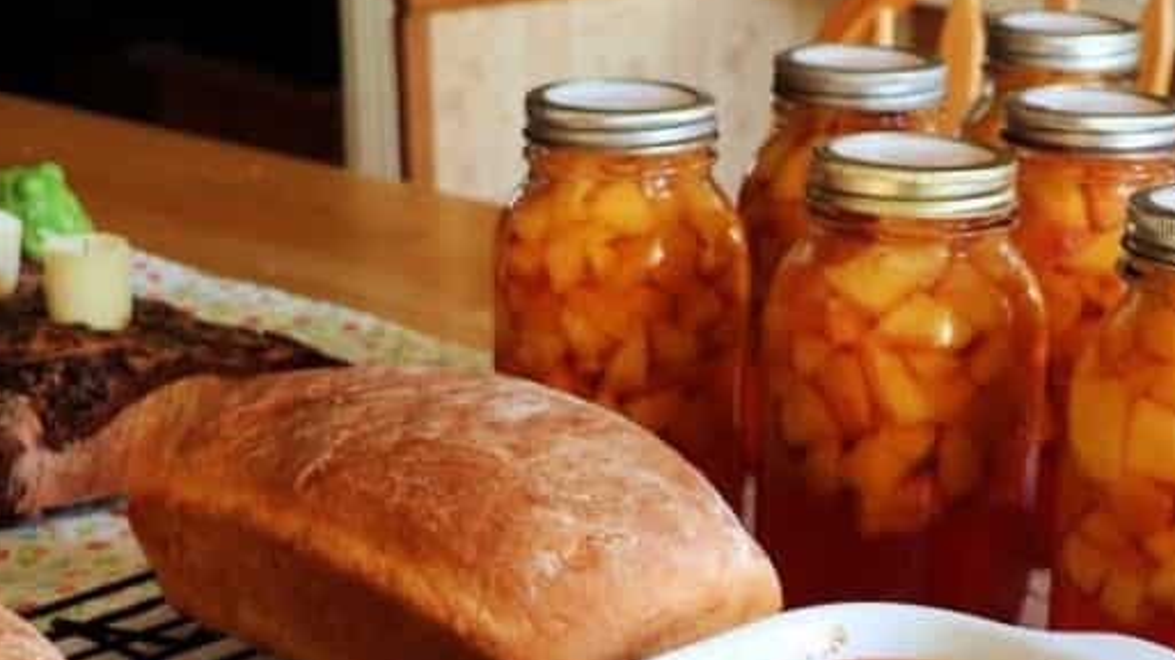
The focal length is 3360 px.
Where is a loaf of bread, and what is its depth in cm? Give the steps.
Pixel: (431, 535)
Opposite edges: (127, 477), (777, 590)
Size in the image = √((777 - 127)² + (590 - 477)²) = 660 px
Physical size ≈ 19.9 cm
Distance = focal length × physical size / size in the image = 3360 × 19.9 / 660 = 101.3 cm
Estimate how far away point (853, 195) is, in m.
1.02
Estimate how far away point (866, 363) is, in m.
1.04
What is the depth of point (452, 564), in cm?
98.0
